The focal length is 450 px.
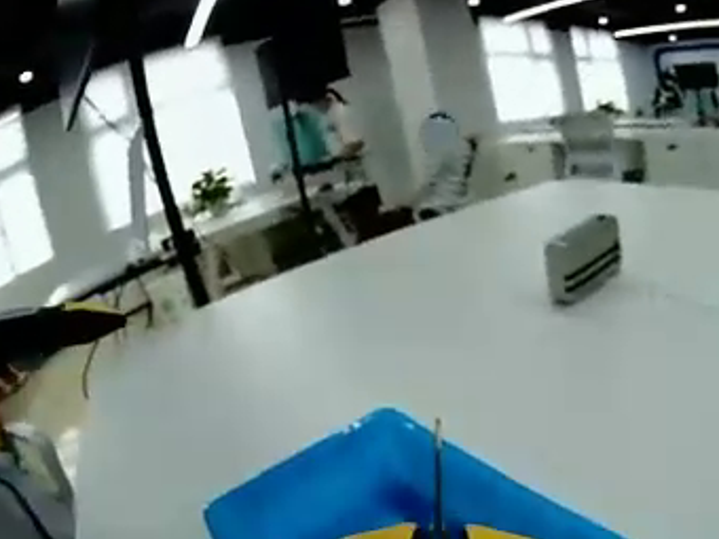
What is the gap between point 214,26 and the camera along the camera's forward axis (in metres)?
3.840

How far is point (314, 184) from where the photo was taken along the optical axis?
2.412 meters

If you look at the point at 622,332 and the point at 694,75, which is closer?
the point at 622,332

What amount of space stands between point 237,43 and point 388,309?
443.8cm

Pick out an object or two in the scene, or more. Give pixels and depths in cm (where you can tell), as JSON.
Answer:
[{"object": "tweezers", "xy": [438, 489]}, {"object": "container", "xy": [284, 510], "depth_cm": 21.3}]

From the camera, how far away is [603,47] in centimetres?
523.4

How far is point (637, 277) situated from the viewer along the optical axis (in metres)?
0.435

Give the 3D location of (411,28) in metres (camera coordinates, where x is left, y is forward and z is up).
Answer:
(-0.396, 3.743, 2.269)

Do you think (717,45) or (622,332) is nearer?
(622,332)

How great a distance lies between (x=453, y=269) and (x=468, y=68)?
13.008 ft

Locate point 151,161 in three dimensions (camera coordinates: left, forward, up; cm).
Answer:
(45.1, 86.9, 23.4)

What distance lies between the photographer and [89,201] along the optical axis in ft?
11.934

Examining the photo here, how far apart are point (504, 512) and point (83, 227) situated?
4.424 m

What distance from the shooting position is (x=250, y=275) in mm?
3154

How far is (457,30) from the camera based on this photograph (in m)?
3.818

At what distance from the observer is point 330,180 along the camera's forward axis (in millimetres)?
2417

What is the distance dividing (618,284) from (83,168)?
4.399 metres

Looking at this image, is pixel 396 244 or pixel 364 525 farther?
pixel 396 244
